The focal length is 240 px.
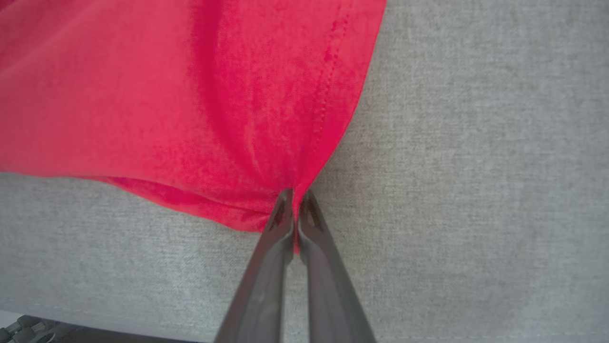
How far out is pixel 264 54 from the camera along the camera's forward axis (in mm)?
88

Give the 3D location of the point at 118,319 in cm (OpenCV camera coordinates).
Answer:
(-8.5, 6.9, 10.3)

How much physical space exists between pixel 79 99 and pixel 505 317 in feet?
0.644

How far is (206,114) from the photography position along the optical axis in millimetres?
89

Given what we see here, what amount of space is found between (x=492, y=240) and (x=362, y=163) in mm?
59

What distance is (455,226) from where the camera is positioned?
0.089 meters

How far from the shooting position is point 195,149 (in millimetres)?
90

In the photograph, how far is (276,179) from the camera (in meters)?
0.090

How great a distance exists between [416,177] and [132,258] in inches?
4.85

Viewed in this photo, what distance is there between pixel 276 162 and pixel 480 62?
85 mm

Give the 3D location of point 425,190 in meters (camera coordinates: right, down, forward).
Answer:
(0.046, 0.008, 0.088)

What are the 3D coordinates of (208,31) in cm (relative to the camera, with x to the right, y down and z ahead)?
(-3.6, -5.3, 8.7)

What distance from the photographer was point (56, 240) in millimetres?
101

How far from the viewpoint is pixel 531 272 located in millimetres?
88

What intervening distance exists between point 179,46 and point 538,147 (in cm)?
14.1

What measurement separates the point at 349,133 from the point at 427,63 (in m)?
0.038

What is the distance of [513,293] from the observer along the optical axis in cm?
9.0

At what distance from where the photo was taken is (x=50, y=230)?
0.101 meters
